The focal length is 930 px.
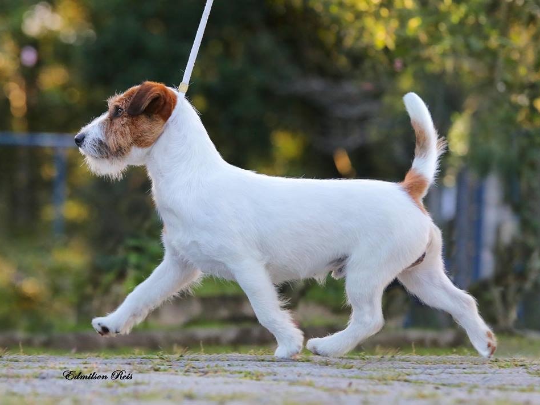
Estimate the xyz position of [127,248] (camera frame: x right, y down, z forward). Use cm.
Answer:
(-155, 49, 1011)

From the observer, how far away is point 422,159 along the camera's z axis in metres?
6.18

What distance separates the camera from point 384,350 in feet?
27.5

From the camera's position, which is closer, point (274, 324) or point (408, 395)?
point (408, 395)

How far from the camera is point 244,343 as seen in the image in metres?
9.62

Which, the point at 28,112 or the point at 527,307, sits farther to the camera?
the point at 28,112

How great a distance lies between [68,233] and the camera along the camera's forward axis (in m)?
15.0

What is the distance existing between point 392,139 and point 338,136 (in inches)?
170

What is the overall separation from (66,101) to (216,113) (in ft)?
19.7

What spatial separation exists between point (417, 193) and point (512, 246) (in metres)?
5.13

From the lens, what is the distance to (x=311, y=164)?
20282mm

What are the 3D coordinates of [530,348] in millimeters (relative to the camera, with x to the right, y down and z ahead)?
(2534, 1418, 9080)

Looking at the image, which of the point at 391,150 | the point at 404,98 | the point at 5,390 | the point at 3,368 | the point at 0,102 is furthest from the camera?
the point at 0,102

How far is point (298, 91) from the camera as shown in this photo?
1817cm

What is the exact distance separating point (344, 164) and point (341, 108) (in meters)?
1.78

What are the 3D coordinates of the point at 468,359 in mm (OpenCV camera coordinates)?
(1328, 1048, 6247)

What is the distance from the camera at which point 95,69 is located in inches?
723

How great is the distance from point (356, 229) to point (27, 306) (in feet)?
18.5

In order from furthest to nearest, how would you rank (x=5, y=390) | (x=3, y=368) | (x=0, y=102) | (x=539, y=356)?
1. (x=0, y=102)
2. (x=539, y=356)
3. (x=3, y=368)
4. (x=5, y=390)

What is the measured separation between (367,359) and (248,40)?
1315cm

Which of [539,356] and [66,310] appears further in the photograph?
[66,310]

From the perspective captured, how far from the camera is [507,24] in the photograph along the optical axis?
9.98m

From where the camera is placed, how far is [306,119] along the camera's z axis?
19.3 metres
